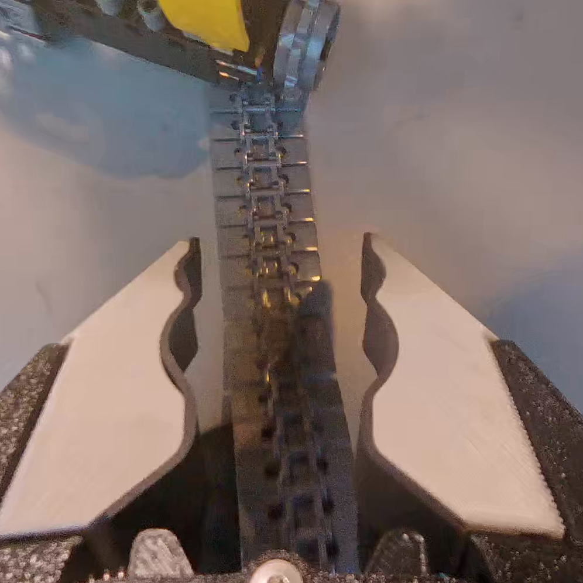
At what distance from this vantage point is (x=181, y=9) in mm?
127

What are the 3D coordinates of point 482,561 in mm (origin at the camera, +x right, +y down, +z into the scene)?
(25, 35, 61)

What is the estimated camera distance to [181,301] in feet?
0.341

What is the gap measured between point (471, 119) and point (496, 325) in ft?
0.300

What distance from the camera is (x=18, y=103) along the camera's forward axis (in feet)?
0.605

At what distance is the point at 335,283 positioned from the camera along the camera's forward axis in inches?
7.33

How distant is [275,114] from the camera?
0.195m

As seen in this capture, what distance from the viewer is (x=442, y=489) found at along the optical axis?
0.219 feet

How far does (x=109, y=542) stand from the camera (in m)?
0.062

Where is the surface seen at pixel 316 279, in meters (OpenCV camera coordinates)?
(0.009, -0.005, 0.181)

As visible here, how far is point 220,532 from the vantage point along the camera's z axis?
0.148 m

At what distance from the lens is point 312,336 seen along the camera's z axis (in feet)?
0.566

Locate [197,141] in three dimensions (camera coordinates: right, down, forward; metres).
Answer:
(-0.038, -0.060, 0.191)
